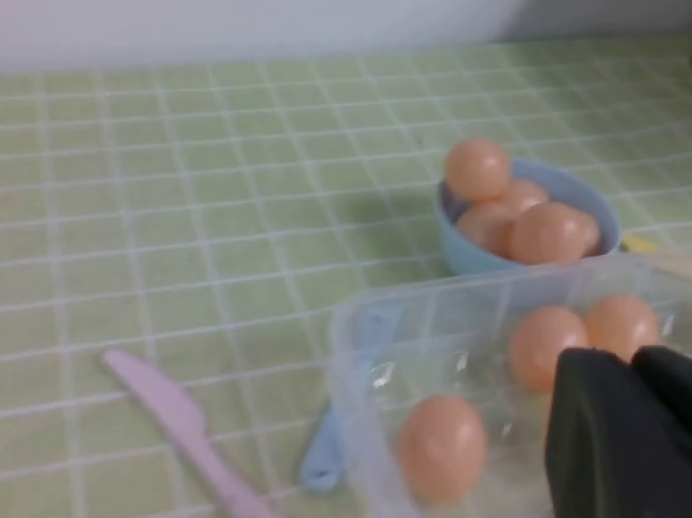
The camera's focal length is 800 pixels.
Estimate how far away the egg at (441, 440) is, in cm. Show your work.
Physical size ≈ 5.3 cm
Edge pixels: (441, 395), (441, 502)
Apparent size = 502 - 395 = 107 px
Distance from the camera = focal length · physical size / apparent size = 800 · 5.3 / 107 = 39.6 cm
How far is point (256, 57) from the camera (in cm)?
79.3
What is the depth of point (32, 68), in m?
0.74
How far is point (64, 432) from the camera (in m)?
0.44
